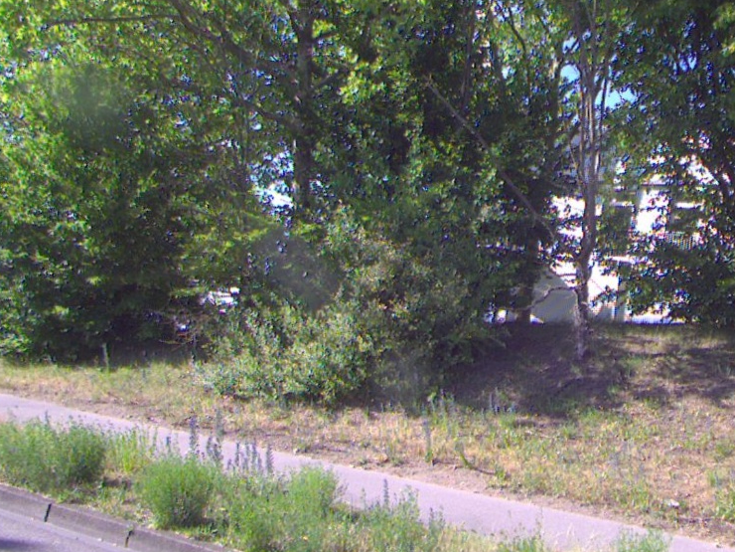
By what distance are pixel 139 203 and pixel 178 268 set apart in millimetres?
1508

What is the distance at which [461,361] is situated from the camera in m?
14.3

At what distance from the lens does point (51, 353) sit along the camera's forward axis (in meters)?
18.6

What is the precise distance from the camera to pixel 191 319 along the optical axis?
16417mm

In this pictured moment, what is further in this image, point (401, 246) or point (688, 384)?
point (401, 246)

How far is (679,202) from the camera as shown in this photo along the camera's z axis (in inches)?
642

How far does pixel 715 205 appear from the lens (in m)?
15.3

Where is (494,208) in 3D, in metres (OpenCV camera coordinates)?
(2.05, -1.05, 15.75)

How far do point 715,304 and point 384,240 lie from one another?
5557mm

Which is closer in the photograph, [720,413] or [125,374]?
[720,413]

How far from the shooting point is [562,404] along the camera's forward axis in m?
12.8

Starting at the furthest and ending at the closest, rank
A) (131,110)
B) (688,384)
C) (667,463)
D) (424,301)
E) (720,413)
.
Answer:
(131,110), (424,301), (688,384), (720,413), (667,463)

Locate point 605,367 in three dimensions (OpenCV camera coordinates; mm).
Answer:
(3418, 1247, 13731)

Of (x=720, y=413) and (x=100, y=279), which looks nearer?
(x=720, y=413)

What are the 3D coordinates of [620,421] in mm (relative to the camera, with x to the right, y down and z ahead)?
(3214, 1759, 12080)

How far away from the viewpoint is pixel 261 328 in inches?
616

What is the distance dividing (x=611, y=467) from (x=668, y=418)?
4.21 feet

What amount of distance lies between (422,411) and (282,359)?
2.44 meters

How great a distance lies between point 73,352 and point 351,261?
236 inches

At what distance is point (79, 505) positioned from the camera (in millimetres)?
8268

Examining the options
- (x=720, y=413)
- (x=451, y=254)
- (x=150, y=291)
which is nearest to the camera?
(x=720, y=413)

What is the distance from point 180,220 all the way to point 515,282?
257 inches

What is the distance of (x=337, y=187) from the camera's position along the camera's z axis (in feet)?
55.0
